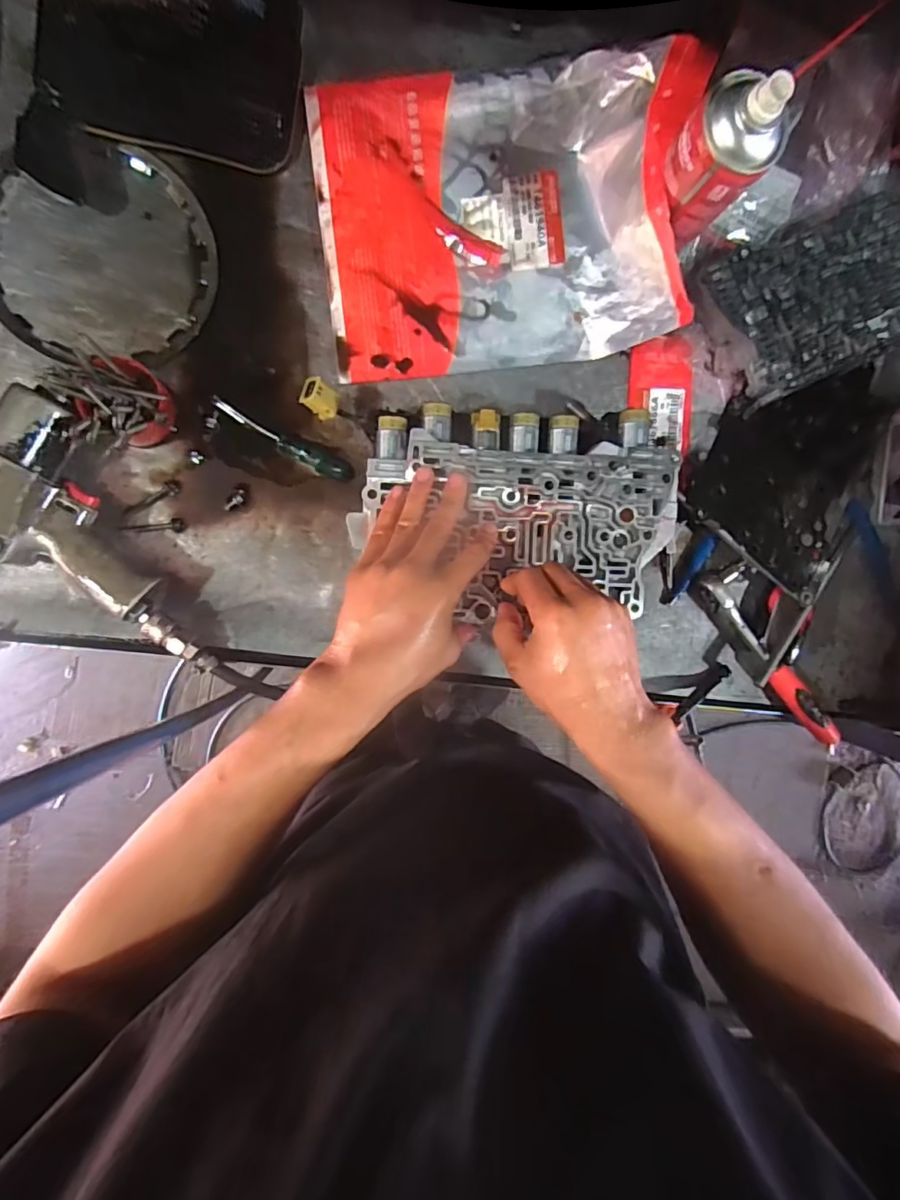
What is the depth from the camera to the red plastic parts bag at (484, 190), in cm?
46.8
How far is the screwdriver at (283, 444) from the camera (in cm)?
50.1
